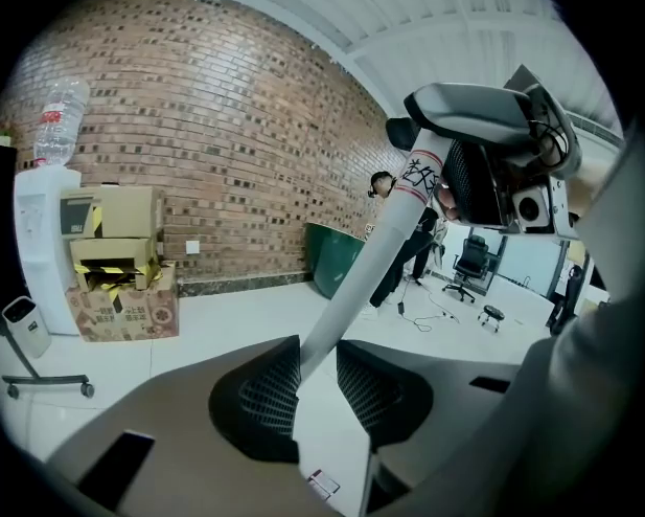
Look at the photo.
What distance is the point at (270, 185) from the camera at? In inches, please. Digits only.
44.4
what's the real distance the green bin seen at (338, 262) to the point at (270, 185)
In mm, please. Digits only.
800
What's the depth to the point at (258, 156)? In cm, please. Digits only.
98.0
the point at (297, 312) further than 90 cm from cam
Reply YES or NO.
YES
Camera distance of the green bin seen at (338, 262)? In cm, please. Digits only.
120.5
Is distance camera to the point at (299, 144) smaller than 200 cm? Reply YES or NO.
YES
